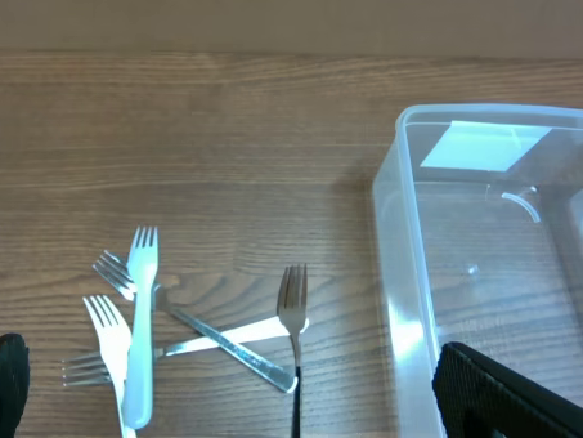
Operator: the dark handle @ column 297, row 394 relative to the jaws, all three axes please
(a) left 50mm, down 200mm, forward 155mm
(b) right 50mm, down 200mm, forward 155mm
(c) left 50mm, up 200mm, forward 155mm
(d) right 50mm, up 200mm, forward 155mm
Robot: (b)
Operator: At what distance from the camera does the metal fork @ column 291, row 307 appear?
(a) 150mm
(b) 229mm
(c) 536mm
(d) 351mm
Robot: (d)
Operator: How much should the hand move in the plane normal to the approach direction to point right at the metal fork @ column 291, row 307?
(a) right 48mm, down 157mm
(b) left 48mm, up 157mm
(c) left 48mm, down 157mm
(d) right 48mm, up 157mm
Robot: (a)
